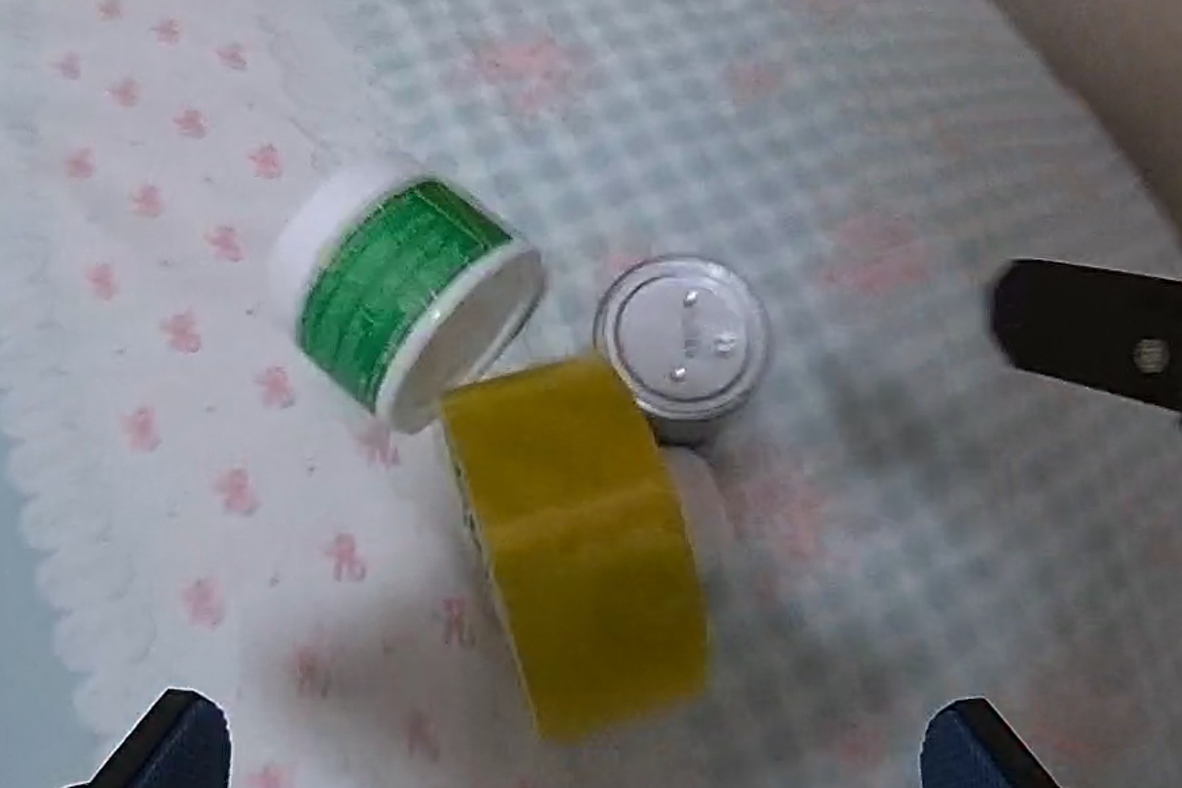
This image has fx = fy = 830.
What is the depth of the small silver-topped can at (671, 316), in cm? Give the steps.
True size ≈ 5.1 cm
Endpoints: (635, 266), (737, 406)
Size in pixels = √((737 - 635)² + (406 - 266)²) = 173 px
Depth = focal length · true size / size in pixels = 830 · 5.1 / 173 = 24.5 cm
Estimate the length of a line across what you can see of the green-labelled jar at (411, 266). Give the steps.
True size ≈ 6.5 cm
Endpoints: (323, 372), (471, 196)
Size in pixels = √((471 - 323)² + (372 - 196)²) = 230 px
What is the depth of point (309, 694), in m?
0.23
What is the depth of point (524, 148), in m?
0.29
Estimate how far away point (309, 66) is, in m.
0.30
